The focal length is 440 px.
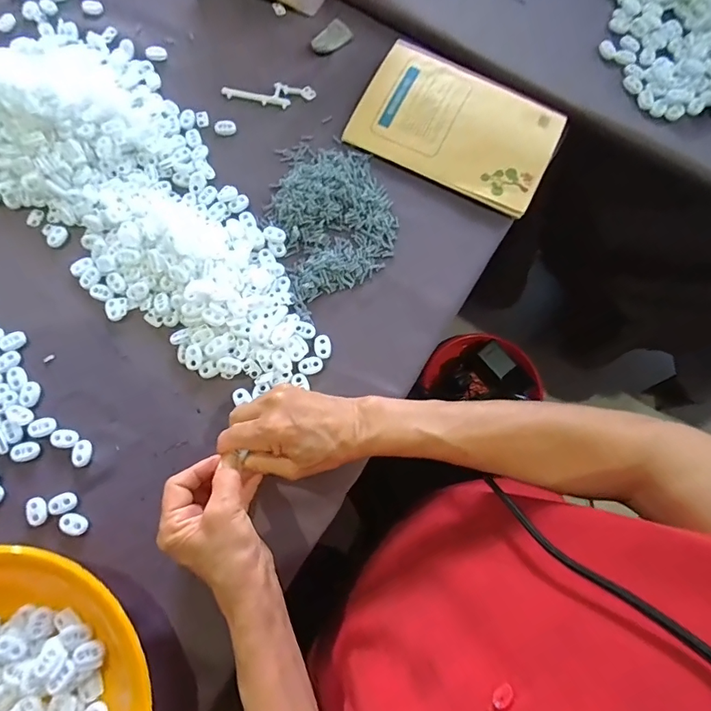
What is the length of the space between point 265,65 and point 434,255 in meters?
0.30

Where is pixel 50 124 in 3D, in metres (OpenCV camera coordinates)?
(-0.304, -0.231, 0.442)

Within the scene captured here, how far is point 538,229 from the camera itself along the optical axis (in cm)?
73.2

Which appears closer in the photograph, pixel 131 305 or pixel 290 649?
pixel 290 649

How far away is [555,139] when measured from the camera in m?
0.47

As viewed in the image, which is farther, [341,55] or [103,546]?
[341,55]

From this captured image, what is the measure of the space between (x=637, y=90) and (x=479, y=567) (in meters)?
0.53

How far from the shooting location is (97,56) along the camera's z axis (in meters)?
0.49

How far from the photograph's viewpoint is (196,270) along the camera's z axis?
41.4cm

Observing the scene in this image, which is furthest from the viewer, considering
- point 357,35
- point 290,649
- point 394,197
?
point 357,35

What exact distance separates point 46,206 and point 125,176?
0.269 feet

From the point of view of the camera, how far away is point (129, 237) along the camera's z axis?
42.8 cm

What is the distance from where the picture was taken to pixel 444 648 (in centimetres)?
27.7

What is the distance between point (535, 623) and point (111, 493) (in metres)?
0.34

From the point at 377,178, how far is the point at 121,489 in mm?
388

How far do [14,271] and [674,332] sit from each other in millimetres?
836

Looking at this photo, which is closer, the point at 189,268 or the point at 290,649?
the point at 290,649

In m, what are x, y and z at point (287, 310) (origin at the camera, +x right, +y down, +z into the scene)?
(-0.065, -0.043, 0.425)

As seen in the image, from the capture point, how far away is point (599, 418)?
31.7 centimetres

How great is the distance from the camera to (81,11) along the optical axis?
526mm

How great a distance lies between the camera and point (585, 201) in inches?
24.88

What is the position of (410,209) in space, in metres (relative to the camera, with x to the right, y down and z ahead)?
(0.058, -0.152, 0.464)

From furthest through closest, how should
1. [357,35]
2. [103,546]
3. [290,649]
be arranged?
[357,35], [103,546], [290,649]
